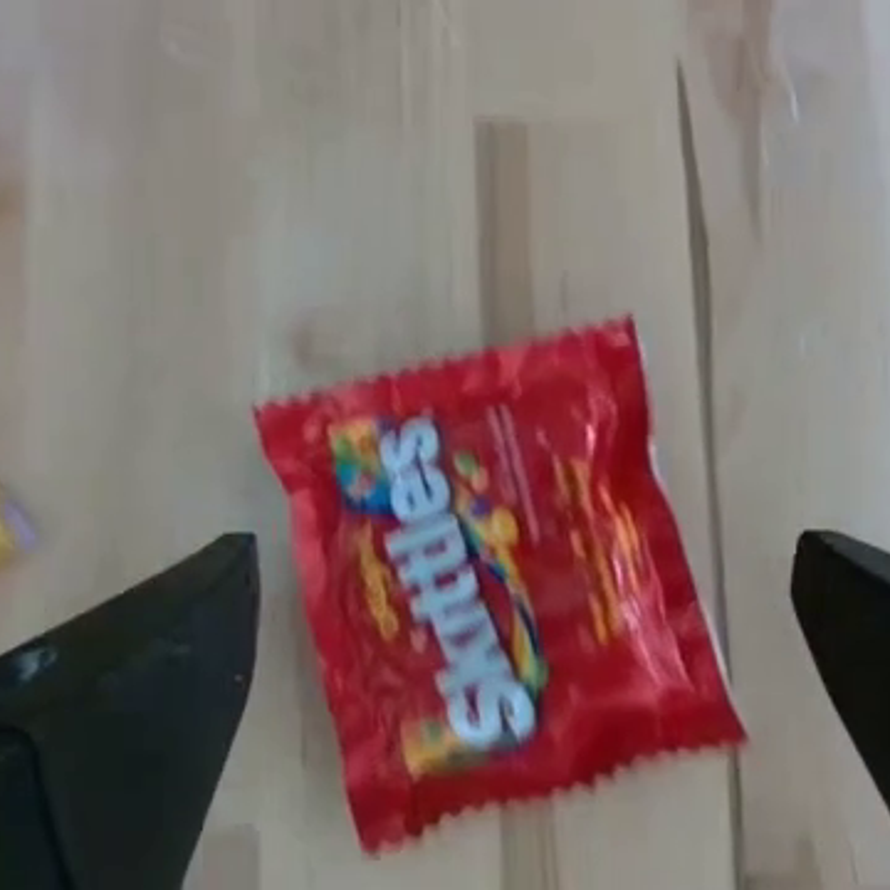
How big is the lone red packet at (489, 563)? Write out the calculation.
Real size ≈ 8.0 cm
Edges: (436, 362), (550, 792)
Apparent size = √((550 - 436)² + (792 - 362)²) = 445 px
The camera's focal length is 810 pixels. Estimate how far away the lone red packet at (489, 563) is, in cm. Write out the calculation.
Distance = focal length · real size / apparent size = 810 · 8.0 / 445 = 14.6 cm
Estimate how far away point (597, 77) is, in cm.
16.8
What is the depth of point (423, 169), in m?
0.162
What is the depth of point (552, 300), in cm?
16.1
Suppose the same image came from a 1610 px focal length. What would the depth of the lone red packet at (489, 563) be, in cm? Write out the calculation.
Distance = focal length · real size / apparent size = 1610 · 8.0 / 445 = 28.9 cm
